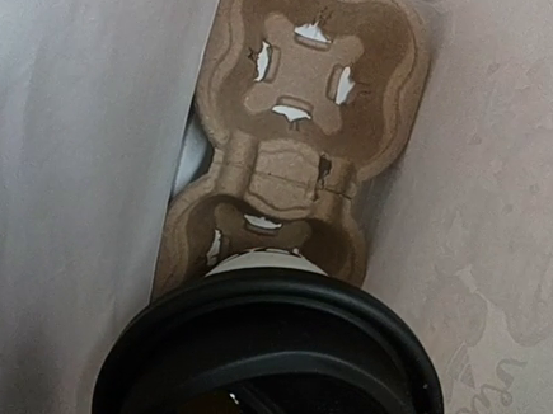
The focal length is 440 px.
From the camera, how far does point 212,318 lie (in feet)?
0.289

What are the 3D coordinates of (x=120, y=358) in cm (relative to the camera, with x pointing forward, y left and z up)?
(9.0, 3.5, -3.4)

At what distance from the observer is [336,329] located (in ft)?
0.282

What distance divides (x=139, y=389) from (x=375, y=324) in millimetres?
52

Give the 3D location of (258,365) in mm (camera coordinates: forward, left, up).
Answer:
(76, 3, -29)

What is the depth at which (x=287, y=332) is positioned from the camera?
8.2 centimetres

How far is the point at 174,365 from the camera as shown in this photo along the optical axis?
0.080 meters

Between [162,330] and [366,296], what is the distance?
0.148 ft

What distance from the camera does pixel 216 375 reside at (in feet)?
0.249

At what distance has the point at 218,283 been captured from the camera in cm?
9.0

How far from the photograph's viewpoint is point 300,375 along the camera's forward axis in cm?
8.0

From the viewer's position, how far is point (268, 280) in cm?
9.0

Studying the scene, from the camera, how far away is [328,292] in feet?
0.294

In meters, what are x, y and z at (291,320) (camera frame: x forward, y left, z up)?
(0.085, -0.003, -0.023)
